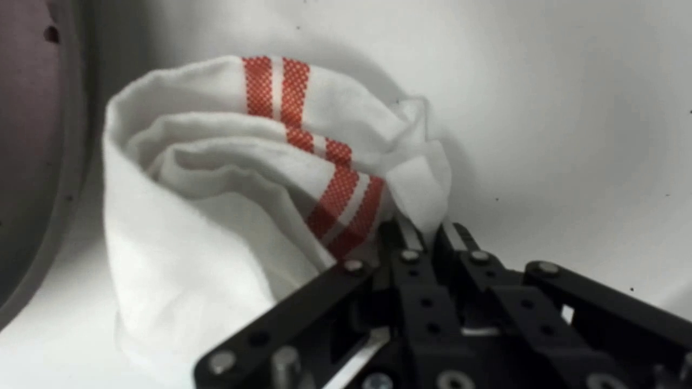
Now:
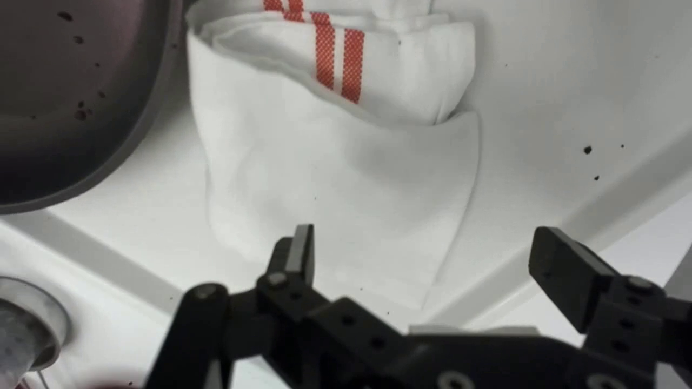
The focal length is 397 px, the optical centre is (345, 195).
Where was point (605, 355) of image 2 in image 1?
on the gripper
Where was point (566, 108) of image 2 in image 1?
[568, 248]
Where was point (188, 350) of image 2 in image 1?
on the gripper
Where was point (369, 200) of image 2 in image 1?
hidden
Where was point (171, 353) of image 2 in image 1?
on the gripper
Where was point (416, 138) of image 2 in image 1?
hidden
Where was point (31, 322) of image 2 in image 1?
out of view
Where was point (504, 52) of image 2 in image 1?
[495, 186]
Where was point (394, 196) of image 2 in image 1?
hidden
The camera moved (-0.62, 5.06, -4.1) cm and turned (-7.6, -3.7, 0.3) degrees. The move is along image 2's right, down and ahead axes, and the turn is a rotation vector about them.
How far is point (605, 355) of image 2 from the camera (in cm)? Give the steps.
Match in image 1: it moves with the camera, so can't triangulate
Depth by eye ≈ 8.1 cm
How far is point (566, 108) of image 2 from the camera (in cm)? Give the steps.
Match in image 1: (568, 248)
Lens distortion: small
With the camera's turn undone = (568, 248) rotated by (7.6, 3.7, -0.3) degrees = (601, 195)
Shift in y = 195 - 108 = 87 px
Pixels from centre = 195 - 195 = 0 px
Depth = (focal length · move down - pixels from centre · move ahead) / shift = (397 · 5.06 - 0 · (-4.1)) / 87 = (2008.82 - 0) / 87 = 2008.82 / 87 = 23.1 cm
